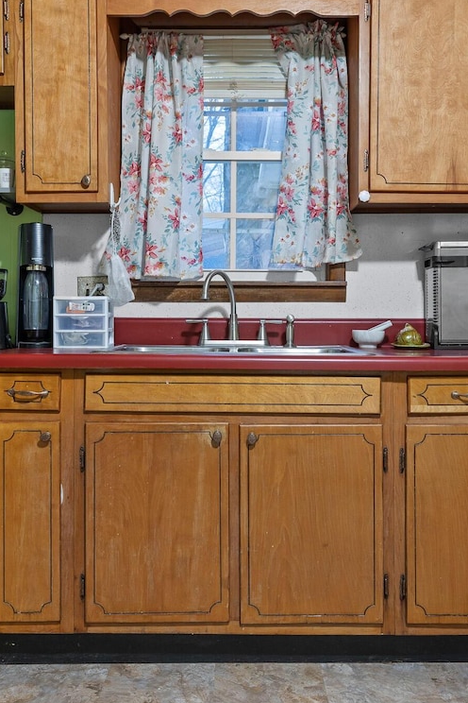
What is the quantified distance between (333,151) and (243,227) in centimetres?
49

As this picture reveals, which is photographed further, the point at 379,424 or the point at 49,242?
the point at 49,242

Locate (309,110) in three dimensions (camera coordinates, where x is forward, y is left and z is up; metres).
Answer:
(2.56, -0.30, 0.97)

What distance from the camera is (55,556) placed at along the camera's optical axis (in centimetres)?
205

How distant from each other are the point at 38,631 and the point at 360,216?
1904mm

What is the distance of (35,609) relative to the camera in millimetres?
2066

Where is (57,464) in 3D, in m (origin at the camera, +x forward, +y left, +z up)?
(2.05, 0.55, -0.35)

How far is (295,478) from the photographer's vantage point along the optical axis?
6.66ft

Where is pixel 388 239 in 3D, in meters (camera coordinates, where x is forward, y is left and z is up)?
(2.63, -0.63, 0.46)

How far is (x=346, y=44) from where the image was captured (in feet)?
8.36

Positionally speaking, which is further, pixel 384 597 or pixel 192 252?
pixel 192 252

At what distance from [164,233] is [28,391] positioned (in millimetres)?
871

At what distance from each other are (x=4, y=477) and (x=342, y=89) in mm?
1922

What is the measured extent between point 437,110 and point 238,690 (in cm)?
200

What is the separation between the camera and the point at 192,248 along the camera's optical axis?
2.59 meters

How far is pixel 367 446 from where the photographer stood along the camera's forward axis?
6.65 ft

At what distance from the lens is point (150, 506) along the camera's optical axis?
6.69 ft

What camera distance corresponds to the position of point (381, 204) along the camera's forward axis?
2.39 meters

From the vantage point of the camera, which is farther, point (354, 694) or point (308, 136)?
point (308, 136)

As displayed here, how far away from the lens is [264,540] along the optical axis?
2039 mm

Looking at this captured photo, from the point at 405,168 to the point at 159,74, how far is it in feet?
3.43
